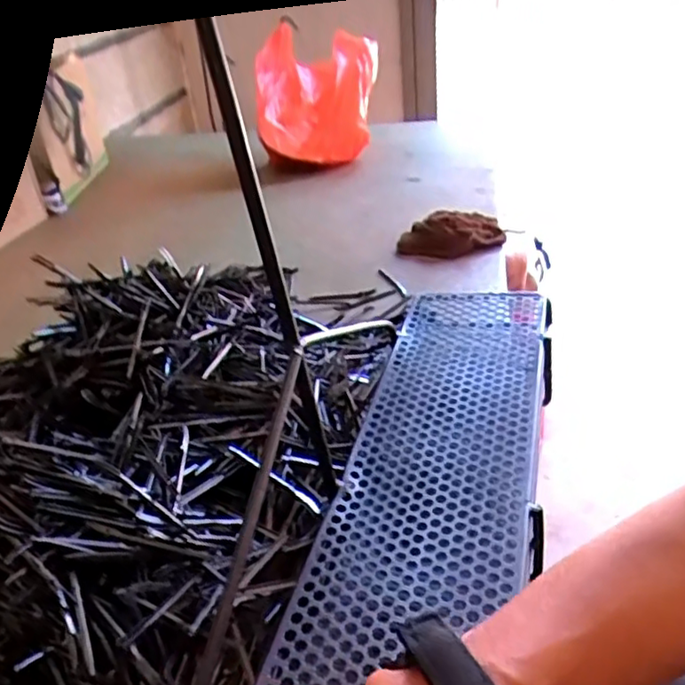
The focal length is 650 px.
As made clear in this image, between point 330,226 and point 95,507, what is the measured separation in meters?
0.619

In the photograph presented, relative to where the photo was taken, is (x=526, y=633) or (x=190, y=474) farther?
(x=190, y=474)

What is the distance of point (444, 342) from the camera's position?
25.14 inches

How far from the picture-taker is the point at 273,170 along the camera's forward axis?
4.076 ft

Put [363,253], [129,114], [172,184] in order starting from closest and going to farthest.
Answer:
[363,253] → [172,184] → [129,114]

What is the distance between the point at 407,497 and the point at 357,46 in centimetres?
97.1

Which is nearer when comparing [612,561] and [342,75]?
[612,561]

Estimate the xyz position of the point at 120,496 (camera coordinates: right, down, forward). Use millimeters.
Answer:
(-160, 111, 468)

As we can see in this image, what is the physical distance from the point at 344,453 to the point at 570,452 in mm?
815

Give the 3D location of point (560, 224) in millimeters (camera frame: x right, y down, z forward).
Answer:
(355, -192, 1060)

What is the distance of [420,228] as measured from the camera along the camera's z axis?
3.060ft

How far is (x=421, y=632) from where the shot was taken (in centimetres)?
28.5

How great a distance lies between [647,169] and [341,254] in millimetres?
478

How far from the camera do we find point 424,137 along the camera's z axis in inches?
48.44

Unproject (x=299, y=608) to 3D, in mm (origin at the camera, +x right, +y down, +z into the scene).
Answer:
(-27, 167, 408)

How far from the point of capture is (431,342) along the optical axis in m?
0.640

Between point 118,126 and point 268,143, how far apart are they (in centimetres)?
60.7

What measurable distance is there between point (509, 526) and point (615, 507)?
2.909ft

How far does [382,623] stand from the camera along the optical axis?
393 millimetres

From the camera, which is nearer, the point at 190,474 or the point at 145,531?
the point at 145,531

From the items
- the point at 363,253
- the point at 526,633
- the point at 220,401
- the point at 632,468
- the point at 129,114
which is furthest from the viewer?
the point at 129,114

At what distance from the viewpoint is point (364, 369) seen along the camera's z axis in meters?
0.726

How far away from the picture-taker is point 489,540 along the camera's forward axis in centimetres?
43.5
